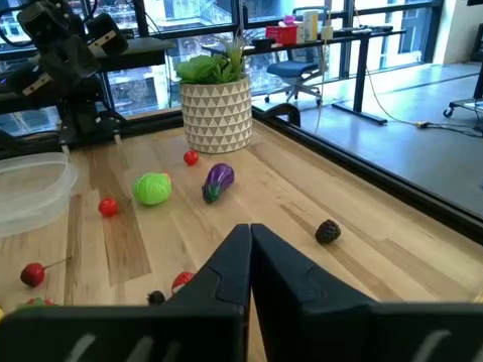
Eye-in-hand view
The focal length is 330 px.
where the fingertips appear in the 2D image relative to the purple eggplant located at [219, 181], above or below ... below
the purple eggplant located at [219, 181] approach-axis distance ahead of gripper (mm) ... 334
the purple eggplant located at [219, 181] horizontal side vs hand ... left
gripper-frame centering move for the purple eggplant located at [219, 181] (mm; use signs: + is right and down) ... -14, 104
